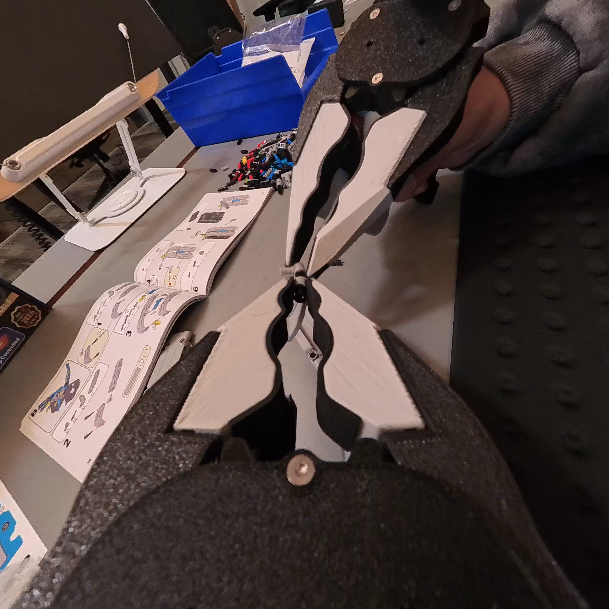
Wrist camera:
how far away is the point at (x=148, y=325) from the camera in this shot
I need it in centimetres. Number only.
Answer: 24.9
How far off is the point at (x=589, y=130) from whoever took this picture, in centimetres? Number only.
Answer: 17.7
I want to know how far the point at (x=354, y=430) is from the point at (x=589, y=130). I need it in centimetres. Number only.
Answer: 26.4
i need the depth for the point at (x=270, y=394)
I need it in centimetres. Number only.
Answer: 7.1
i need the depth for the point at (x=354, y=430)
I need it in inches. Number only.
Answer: 2.7
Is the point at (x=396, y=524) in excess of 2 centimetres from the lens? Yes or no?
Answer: yes
